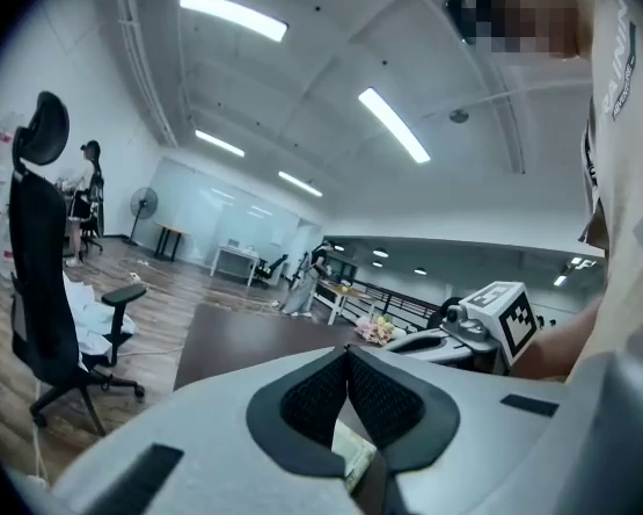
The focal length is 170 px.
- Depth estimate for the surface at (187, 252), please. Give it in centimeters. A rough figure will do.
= 405
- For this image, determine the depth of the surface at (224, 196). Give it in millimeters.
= 4399
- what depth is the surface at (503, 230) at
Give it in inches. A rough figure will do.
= 69
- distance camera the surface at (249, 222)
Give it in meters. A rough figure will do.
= 4.81
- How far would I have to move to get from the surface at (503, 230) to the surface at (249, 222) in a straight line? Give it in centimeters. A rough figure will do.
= 560
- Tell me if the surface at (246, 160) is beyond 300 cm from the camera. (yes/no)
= Yes
